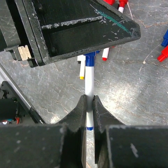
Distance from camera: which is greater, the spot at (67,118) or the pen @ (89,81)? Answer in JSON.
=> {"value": "pen @ (89,81)"}
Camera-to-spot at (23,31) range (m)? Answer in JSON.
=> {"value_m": 0.100}
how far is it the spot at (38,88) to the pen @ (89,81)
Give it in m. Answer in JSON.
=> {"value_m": 0.254}
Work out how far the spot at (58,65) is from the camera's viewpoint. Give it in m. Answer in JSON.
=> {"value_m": 0.325}
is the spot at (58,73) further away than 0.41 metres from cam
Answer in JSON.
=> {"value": false}
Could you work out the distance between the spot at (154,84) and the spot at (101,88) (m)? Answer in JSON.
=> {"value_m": 0.094}
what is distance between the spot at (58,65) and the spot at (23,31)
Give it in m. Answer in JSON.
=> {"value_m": 0.226}
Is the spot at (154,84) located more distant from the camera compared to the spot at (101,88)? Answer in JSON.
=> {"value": false}
